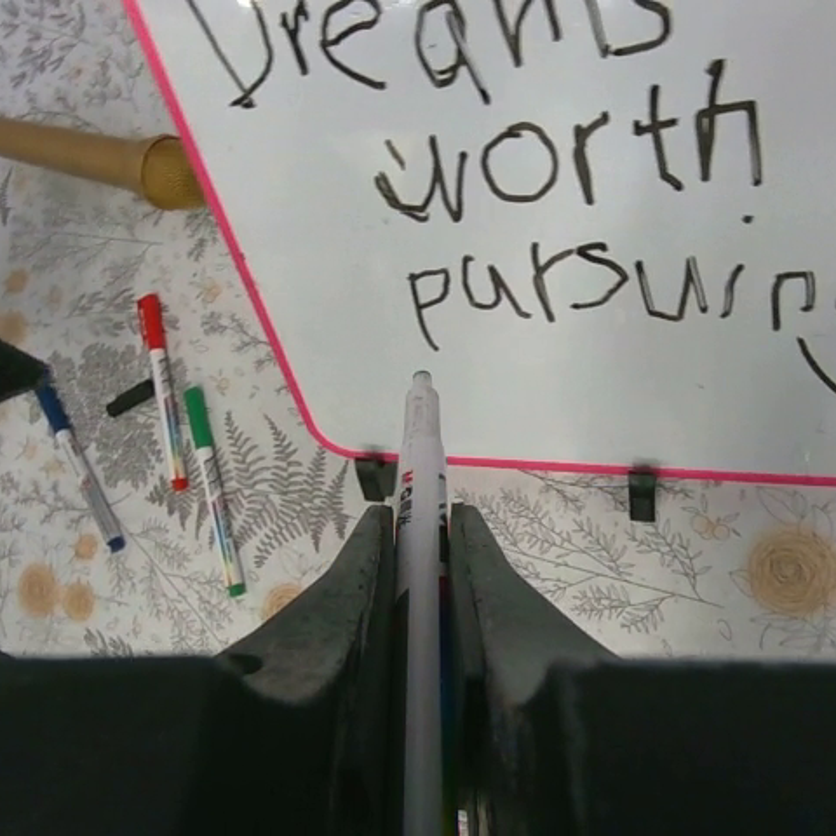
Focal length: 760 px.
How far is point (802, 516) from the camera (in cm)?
37.4
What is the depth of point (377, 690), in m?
0.085
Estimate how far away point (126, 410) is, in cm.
53.1
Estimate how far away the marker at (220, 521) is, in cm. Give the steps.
True span ≈ 14.1 cm
Edge pixels: (191, 389), (237, 597)
Span in pixels = √((237 - 191)² + (597 - 389)²) = 213 px
Distance from the camera = focal length × true span / span in pixels = 760 × 14.1 / 213 = 50.3 cm
